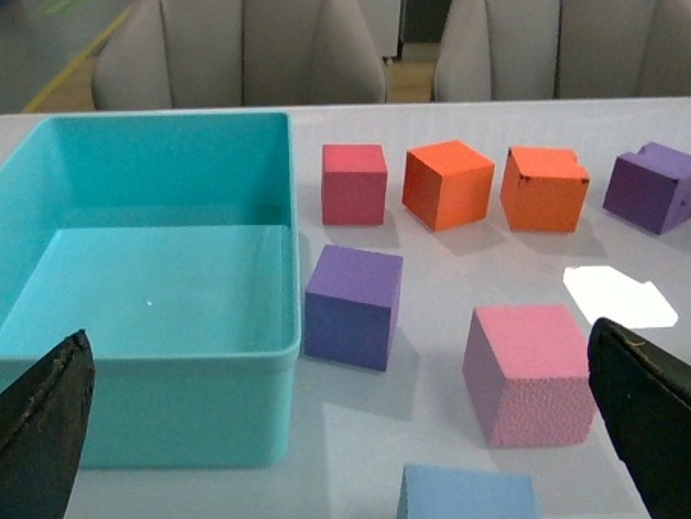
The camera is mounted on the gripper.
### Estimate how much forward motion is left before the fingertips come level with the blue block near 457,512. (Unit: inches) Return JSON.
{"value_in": 3.4}

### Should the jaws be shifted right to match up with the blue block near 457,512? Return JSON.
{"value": true}

